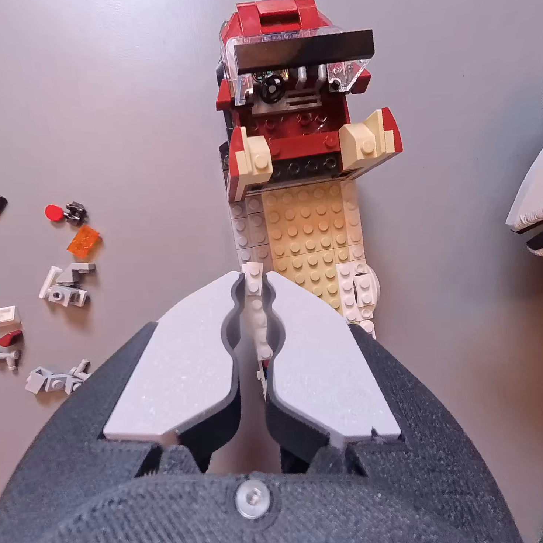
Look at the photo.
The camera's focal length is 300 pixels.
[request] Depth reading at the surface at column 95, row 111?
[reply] 153mm
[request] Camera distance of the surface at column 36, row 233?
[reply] 149mm
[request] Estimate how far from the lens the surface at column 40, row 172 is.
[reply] 149mm
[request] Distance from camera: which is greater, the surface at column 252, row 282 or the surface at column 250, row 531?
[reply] The surface at column 252, row 282
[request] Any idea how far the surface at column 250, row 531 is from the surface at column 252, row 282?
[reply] 109mm
